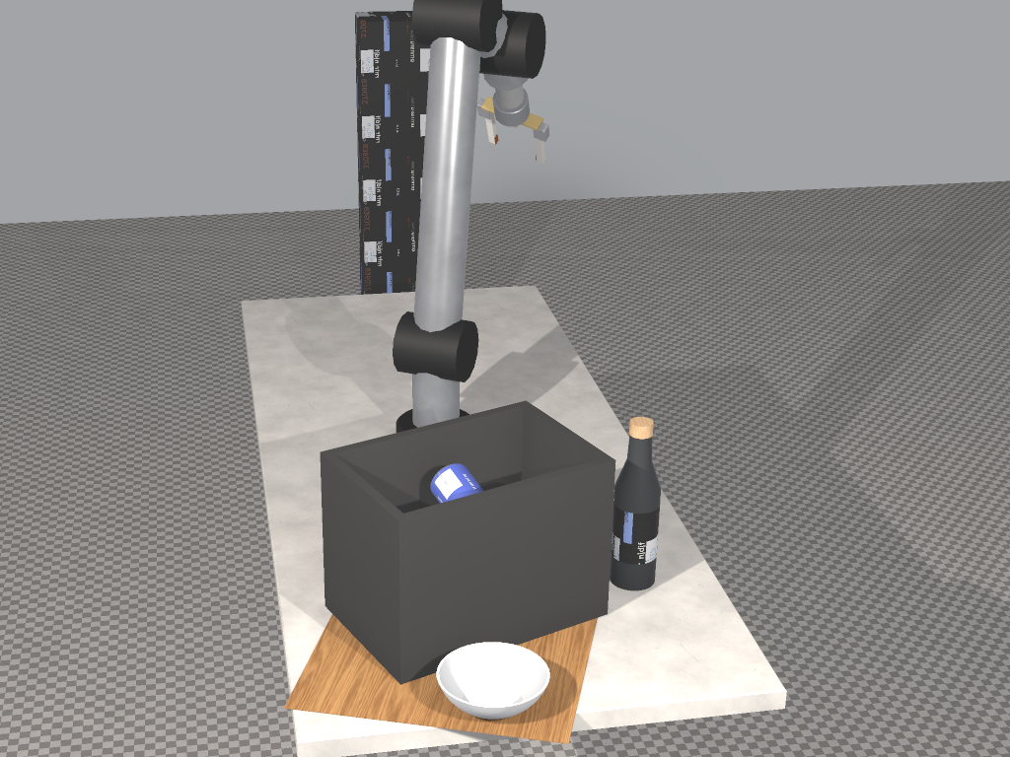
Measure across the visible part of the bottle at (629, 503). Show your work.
Physical span: about 5.8 cm
Endpoints: (613, 502), (658, 505)
Span in pixels = sqrt((658 - 613)^2 + (505 - 502)^2) = 45 px
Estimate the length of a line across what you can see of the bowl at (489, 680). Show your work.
Physical span: about 12.8 cm
Endpoints: (438, 680), (548, 680)
Span in pixels = 548 - 438 = 110 px
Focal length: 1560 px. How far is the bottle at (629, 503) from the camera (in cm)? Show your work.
Distance from the camera = focal length * physical span / span in pixels = 1560 * 5.8 / 45 = 201.1 cm
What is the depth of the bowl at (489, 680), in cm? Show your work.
Distance from the camera = focal length * physical span / span in pixels = 1560 * 12.8 / 110 = 181.5 cm
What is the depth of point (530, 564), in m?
1.88
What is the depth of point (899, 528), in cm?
405.4
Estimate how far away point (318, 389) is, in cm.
259.8
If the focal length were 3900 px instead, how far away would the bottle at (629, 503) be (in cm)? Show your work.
Distance from the camera = focal length * physical span / span in pixels = 3900 * 5.8 / 45 = 502.7 cm
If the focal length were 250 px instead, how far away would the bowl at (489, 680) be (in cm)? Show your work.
Distance from the camera = focal length * physical span / span in pixels = 250 * 12.8 / 110 = 29.1 cm
